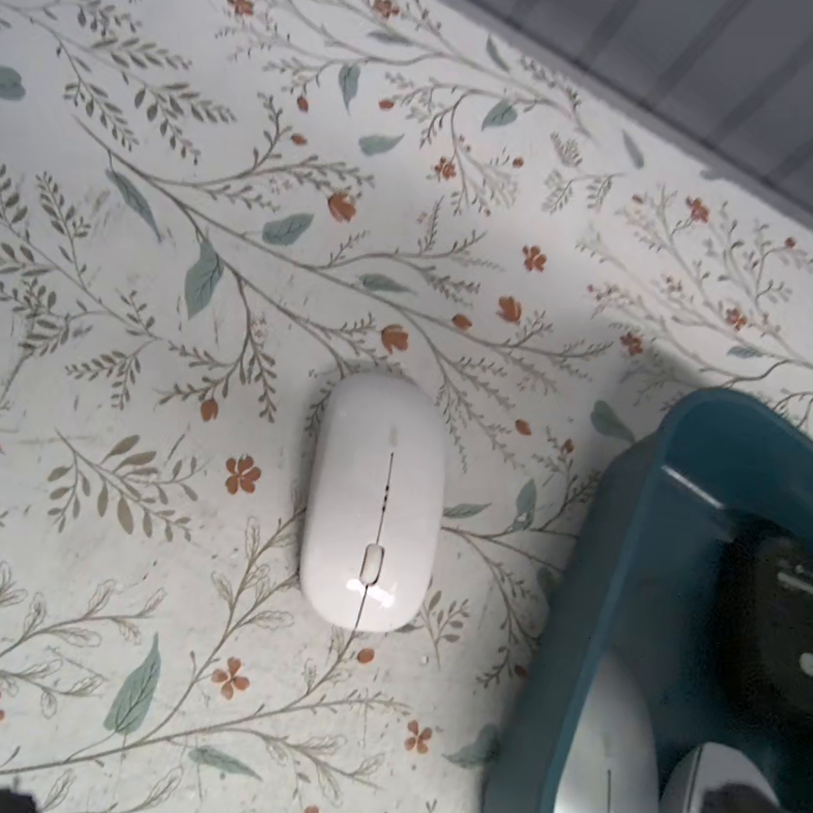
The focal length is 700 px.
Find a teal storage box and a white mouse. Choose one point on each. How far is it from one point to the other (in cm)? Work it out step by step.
Teal storage box: at (728, 460), depth ≈ 35.7 cm
White mouse: at (376, 472), depth ≈ 29.5 cm
Offset across the image ≈ 18.2 cm
Depth offset = 35.7 − 29.5 = 6.2 cm
Straight-line distance = √(offset across the image² + depth offset²) = √(18.2² + 6.2²) = 19.2 cm
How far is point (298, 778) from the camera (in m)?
0.28
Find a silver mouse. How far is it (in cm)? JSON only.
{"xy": [604, 805], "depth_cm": 28.2}
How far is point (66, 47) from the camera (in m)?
0.34
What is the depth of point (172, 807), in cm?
25.8
